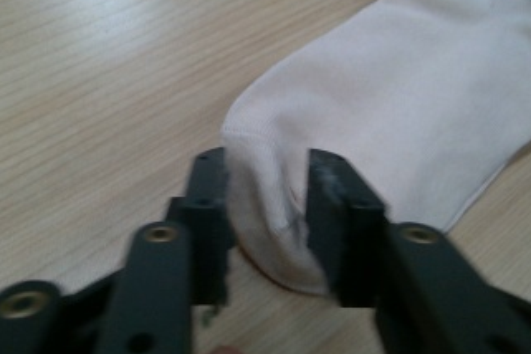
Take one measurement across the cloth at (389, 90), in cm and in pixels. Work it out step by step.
True span ≈ 7.7 cm
Opposite edges: (343, 25), (469, 204)
Apparent span = √((469 - 343)² + (204 - 25)²) = 219 px
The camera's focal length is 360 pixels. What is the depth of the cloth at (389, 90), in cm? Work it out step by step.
Depth = focal length · true span / apparent span = 360 · 7.7 / 219 = 12.7 cm
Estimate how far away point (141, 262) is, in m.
0.063
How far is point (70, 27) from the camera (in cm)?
15.6
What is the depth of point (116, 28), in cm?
15.6
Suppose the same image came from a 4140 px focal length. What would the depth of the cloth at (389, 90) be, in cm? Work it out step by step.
Depth = focal length · true span / apparent span = 4140 · 7.7 / 219 = 145.6 cm
